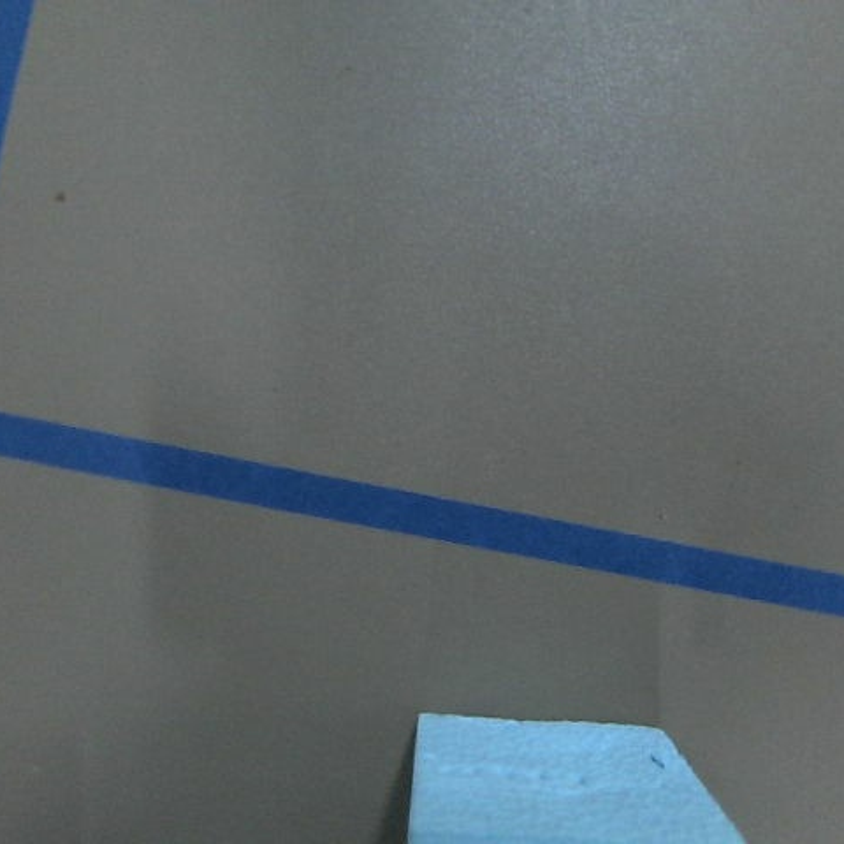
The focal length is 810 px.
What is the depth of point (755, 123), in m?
0.20
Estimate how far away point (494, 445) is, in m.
0.20
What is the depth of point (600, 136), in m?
0.20
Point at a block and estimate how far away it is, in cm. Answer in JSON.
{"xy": [498, 781], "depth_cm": 15.8}
